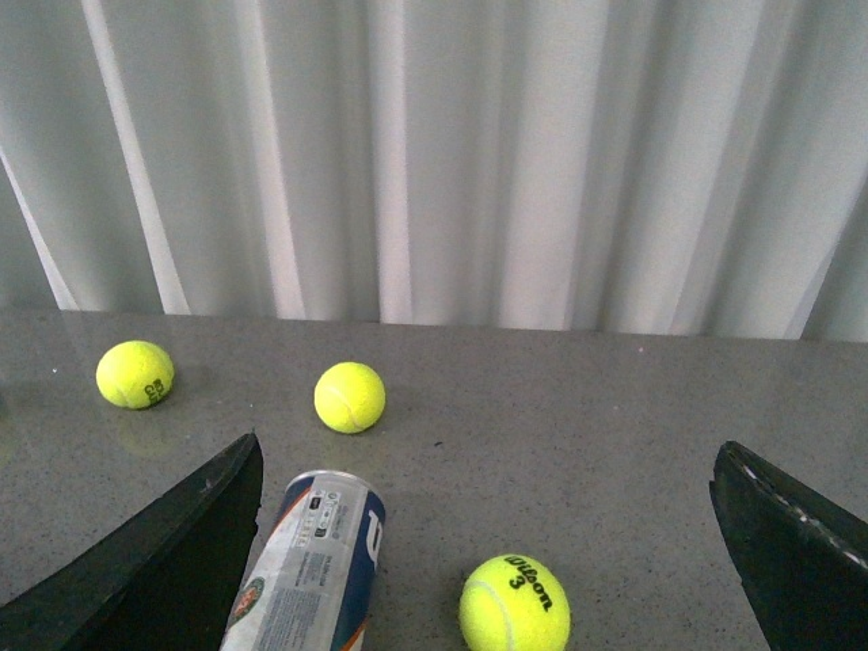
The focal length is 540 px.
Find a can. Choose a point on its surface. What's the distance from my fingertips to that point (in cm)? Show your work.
Where the fingertips would meet: pixel (476, 453), depth ≈ 10.0 cm
Can: pixel (313, 562), depth ≈ 33.0 cm
Ahead = object depth - fingertip depth = 33.0 - 10.0 = 23.0 cm
Right of the fingertips ≈ -8.2 cm
Down from the fingertips ≈ 11.9 cm
Distance = sqrt(ahead^2 + right^2 + down^2) = sqrt(23.0^2 + (-8.2)^2 + 11.9^2) = 27.2 cm
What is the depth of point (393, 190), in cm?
63.5
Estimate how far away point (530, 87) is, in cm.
57.6
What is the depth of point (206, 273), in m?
0.729
